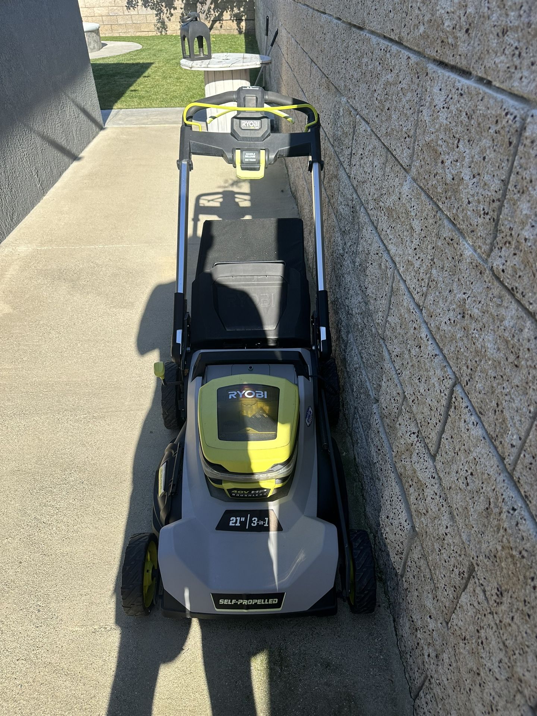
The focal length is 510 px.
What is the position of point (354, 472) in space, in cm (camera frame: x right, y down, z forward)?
(49, 65, 289)

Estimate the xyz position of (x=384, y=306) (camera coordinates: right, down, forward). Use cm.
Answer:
(50, -22, 221)

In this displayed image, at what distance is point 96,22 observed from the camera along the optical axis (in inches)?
688

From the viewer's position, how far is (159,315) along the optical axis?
4.24 m

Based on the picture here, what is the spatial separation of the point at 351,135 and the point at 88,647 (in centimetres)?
281

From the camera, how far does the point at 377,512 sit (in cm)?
241

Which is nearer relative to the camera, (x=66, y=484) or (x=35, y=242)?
(x=66, y=484)

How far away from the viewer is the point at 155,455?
10.1ft

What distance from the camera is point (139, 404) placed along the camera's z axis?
3.45 meters

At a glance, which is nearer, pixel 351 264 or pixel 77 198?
pixel 351 264

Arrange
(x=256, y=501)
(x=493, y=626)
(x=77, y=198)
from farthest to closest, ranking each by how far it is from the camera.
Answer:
(x=77, y=198) > (x=256, y=501) > (x=493, y=626)

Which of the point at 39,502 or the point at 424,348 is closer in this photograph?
the point at 424,348

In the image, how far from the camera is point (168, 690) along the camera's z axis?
6.84 ft

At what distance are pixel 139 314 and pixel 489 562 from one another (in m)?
3.47

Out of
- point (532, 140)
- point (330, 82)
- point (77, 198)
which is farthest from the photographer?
point (77, 198)

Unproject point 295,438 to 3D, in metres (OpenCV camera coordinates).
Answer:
(0.12, 0.34, 2.18)

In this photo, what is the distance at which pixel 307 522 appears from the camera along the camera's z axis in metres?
2.12

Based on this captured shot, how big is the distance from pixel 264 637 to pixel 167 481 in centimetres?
80

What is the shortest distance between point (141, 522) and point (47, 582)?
508 millimetres

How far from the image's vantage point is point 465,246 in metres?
1.41

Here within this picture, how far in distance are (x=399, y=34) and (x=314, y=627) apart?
244cm

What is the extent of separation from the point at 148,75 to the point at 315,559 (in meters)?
13.0

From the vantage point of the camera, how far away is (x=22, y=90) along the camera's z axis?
5.90m
